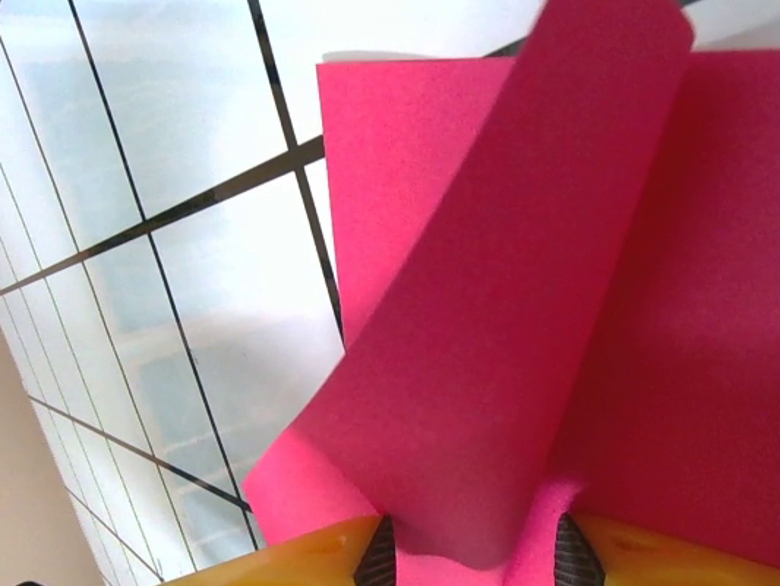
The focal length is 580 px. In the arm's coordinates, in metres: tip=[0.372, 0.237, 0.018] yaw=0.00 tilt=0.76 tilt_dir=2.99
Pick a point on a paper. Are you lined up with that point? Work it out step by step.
Paper: pixel (750, 416)
Spot straight below the gripper: (484, 539)
Offset right in the picture ≈ 0.034 m
Offset up in the picture ≈ 0.032 m
Picture right, in the arm's axes = (cos(yaw), sin(yaw)) = (cos(0.00), sin(0.00)) = (1.000, 0.000)
Picture up, in the arm's axes = (-sin(yaw), cos(yaw)) = (0.000, 1.000)
Move = offset right × picture right + offset up × picture up = 0.034 × (1.000, 0.000) + 0.032 × (0.000, 1.000) = (0.034, 0.032) m
Goal = tip + move = (0.372, 0.237) + (0.034, 0.032) = (0.406, 0.269) m
Length of the move = √(0.034² + 0.032²) = 0.047 m
Lined up (within 0.02 m)? 0.047 ≥ 0.02, so no
